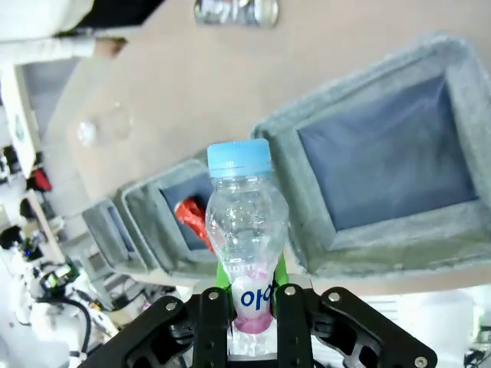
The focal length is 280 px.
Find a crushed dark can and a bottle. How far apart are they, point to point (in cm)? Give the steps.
Crushed dark can: at (259, 13), depth: about 29.3 cm
Bottle: at (248, 208), depth: about 11.6 cm
Gap across the image: about 22.3 cm
Depth gap = 29.3 - 11.6 = 17.7 cm
Distance = sqrt(gap across the image^2 + depth gap^2) = sqrt(22.3^2 + 17.7^2) = 28.5 cm
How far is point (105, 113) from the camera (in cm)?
57.0
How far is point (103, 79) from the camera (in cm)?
60.2
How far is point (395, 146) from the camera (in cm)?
30.6
